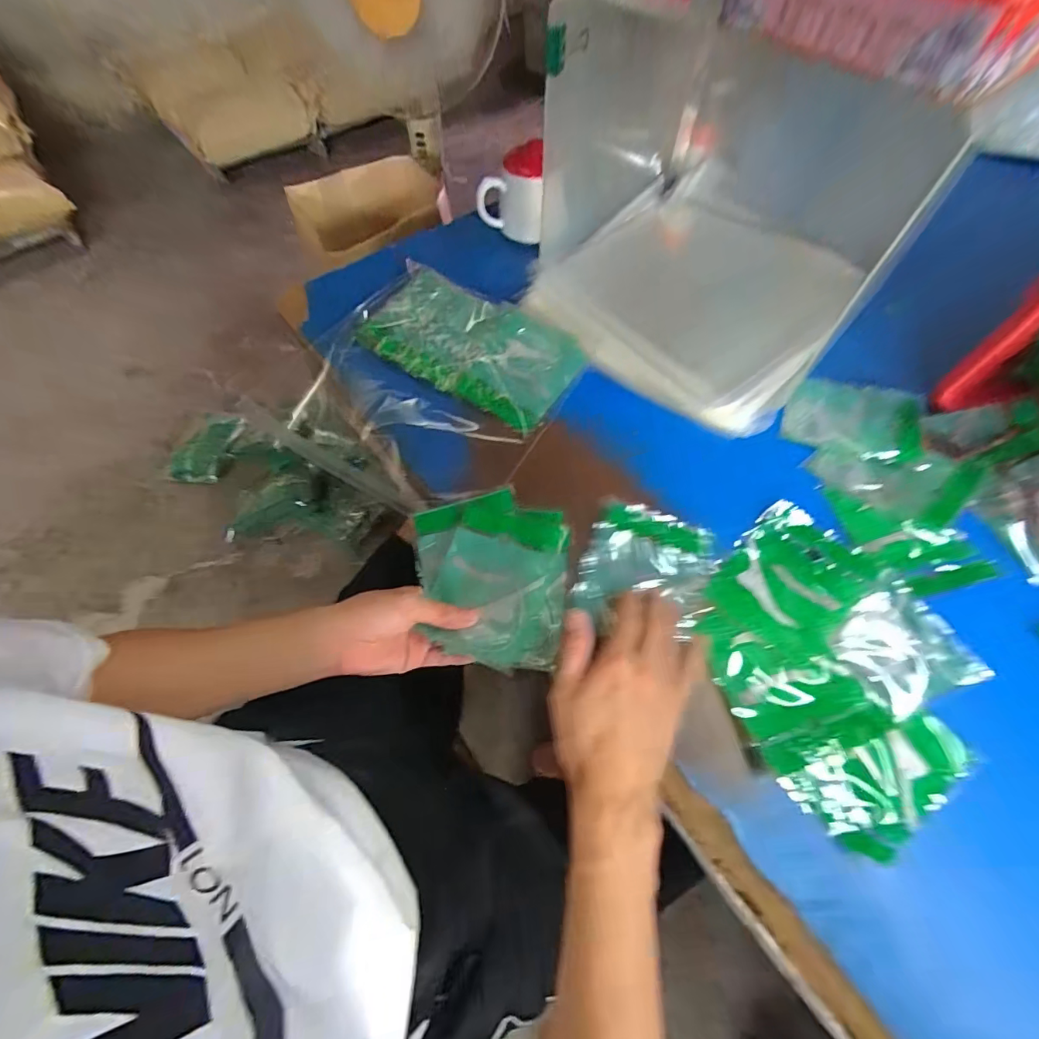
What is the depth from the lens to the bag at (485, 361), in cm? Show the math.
Edges: (384, 300), (563, 395)
Physical size across the view ≈ 24.6 cm
Size in the image = √((563 - 384)² + (395 - 300)²) = 203 px
Focal length ≈ 460 px
Depth = focal length · physical size / size in the image = 460 · 24.6 / 203 = 55.7 cm
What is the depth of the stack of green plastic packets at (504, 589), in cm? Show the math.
Edges: (505, 488), (505, 672)
Physical size across the view ≈ 16.9 cm
Size in the image = 672 - 488 = 184 px
Depth = focal length · physical size / size in the image = 460 · 16.9 / 184 = 42.2 cm
